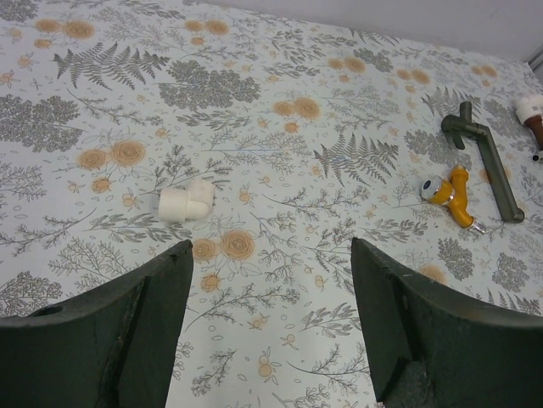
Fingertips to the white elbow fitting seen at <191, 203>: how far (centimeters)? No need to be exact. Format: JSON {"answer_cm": 24}
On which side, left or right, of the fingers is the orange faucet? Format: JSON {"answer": "right"}
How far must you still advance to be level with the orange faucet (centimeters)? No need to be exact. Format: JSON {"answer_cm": 24}
